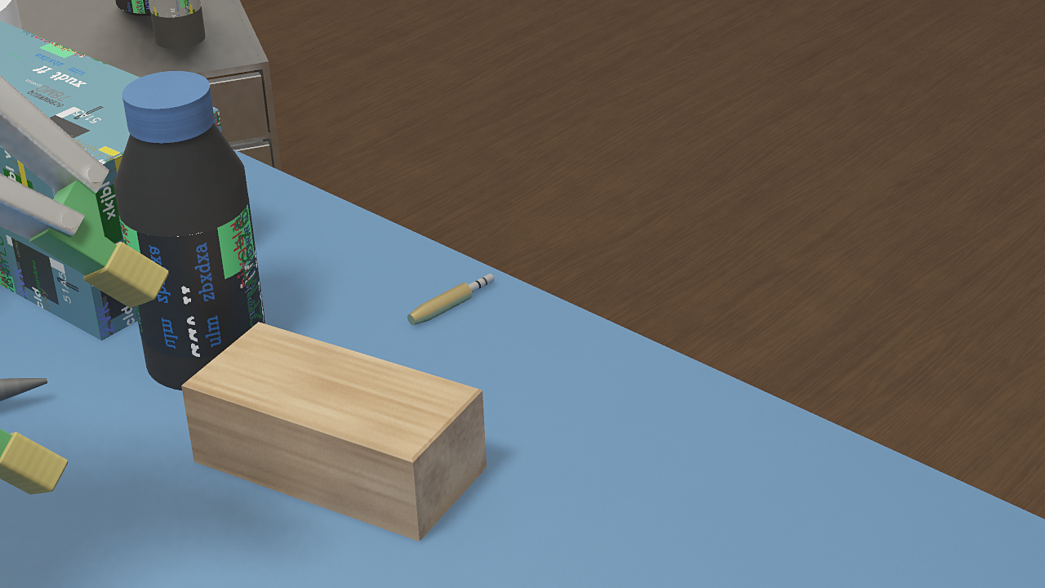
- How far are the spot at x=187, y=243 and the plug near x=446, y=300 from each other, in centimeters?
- 11.4 centimeters.
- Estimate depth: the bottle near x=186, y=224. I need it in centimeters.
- 60.4 centimeters.
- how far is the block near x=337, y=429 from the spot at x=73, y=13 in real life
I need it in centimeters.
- 171.9 centimeters.
